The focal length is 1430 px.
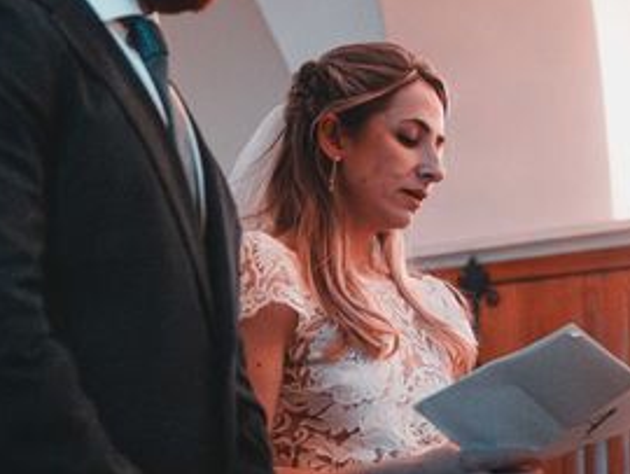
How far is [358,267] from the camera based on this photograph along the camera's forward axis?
2.24 m

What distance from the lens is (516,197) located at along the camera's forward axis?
13.9 ft

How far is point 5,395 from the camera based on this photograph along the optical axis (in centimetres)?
110

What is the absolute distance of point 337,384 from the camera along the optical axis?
80.2 inches

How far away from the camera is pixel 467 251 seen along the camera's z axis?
13.5ft

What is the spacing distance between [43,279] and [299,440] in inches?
35.3

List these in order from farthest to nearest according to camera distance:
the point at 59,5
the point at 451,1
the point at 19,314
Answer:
the point at 451,1
the point at 59,5
the point at 19,314

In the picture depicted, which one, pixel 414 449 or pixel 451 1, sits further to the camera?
pixel 451 1

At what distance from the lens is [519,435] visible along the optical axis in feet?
6.07

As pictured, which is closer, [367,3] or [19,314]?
[19,314]

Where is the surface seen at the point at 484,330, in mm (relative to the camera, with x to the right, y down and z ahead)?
(473, 259, 4014)

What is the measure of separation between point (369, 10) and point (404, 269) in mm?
2153

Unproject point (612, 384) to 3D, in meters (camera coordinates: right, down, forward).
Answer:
(0.37, 0.18, 1.80)

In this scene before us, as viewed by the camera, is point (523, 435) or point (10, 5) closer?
point (10, 5)

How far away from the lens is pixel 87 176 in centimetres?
125

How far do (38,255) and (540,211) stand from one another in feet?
10.4

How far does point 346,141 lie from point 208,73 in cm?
340

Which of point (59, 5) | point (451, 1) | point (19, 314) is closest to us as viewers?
point (19, 314)

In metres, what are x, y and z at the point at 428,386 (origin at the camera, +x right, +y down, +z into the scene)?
(0.17, 0.22, 2.14)

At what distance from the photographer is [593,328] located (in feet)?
12.6

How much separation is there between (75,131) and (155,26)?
9.0 inches

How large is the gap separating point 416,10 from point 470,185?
549 mm

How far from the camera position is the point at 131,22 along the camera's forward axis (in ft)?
4.70
